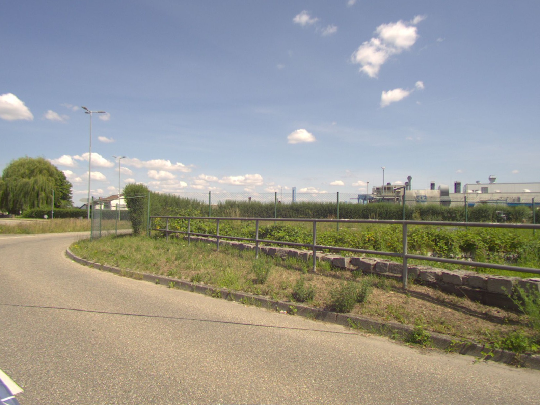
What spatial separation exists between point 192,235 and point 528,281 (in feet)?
39.3

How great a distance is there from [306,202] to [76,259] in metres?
25.3

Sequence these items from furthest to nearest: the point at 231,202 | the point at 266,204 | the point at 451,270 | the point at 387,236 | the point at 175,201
the point at 266,204
the point at 231,202
the point at 175,201
the point at 387,236
the point at 451,270

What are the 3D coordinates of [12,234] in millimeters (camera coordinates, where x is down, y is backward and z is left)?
(1952, -19949, 16006)

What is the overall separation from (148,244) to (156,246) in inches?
35.8

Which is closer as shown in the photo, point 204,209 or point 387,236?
point 387,236

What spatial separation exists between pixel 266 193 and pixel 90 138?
21467mm

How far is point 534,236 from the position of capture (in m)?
15.3

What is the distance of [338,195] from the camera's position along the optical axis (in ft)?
49.6

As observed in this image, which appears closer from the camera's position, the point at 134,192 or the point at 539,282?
the point at 539,282

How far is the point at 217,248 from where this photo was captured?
9700mm

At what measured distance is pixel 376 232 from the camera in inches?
576

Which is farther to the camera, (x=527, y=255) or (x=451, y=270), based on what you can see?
(x=527, y=255)

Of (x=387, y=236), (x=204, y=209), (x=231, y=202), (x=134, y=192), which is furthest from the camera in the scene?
(x=231, y=202)

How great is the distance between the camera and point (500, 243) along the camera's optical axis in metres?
14.9

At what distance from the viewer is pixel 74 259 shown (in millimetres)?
10083

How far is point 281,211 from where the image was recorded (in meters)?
32.6

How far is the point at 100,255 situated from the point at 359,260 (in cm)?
874

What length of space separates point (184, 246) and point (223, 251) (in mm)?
1788

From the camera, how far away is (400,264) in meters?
11.9

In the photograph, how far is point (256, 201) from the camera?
32216 mm

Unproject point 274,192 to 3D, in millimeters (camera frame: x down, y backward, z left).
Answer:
(-422, -14972, -183)

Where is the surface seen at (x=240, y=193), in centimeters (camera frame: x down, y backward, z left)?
(-37, -1487, 131)
